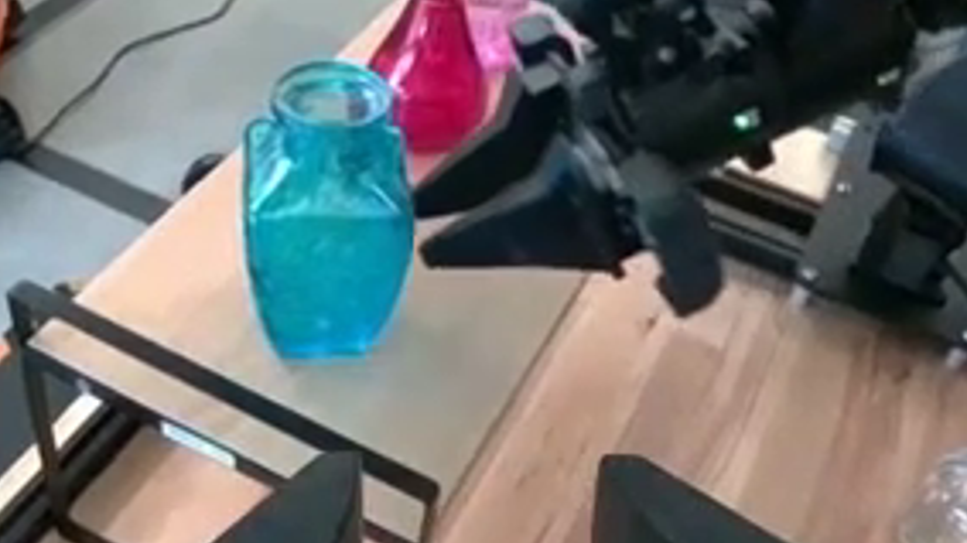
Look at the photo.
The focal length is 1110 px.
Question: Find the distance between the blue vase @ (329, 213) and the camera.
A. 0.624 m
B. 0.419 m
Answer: B. 0.419 m

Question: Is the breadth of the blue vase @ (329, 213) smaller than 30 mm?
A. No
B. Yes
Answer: A. No

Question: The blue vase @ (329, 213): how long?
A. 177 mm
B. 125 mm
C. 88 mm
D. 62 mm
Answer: B. 125 mm

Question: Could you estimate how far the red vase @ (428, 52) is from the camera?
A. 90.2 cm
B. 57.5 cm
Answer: B. 57.5 cm

